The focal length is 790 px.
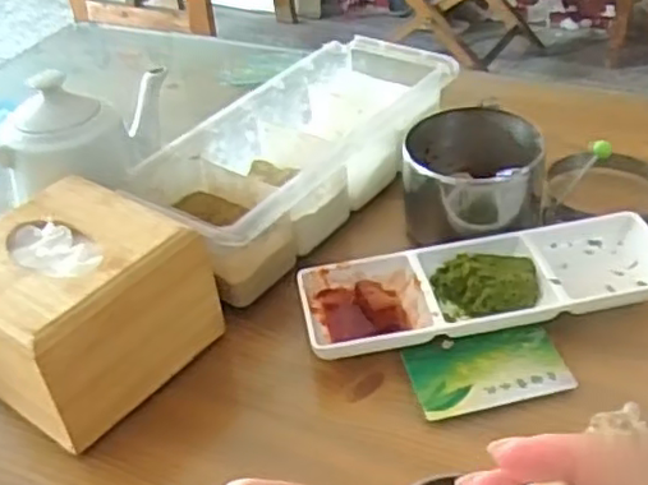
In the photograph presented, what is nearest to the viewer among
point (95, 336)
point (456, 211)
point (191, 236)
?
point (95, 336)

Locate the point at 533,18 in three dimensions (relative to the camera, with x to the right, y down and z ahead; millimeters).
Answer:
(669, -716, 2534)

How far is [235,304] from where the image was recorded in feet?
1.638

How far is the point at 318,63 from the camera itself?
2.055 feet

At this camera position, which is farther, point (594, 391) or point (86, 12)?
point (86, 12)

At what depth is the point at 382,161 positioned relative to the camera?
1.870 feet

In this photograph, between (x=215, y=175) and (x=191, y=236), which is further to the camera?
(x=215, y=175)

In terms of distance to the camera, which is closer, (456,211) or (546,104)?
(456,211)

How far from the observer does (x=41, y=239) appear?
44.5 cm

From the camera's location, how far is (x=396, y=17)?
2.729 m

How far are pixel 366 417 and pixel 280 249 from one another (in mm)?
127

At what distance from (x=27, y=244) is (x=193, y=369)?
121 mm

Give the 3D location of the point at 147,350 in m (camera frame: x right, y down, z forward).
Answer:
(-0.098, 0.060, 0.437)

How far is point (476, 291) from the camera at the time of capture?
47.9cm

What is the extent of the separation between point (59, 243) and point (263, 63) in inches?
16.40

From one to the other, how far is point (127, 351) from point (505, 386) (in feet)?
0.680

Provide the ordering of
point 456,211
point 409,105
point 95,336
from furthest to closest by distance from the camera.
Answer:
point 409,105
point 456,211
point 95,336

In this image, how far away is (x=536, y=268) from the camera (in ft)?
1.578

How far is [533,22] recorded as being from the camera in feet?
8.335

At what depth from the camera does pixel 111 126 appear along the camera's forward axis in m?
0.532

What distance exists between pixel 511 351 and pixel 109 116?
0.301m

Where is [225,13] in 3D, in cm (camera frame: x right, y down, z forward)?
(-34.7, -80.9, 278.8)

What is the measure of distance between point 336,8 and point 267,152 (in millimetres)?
2262
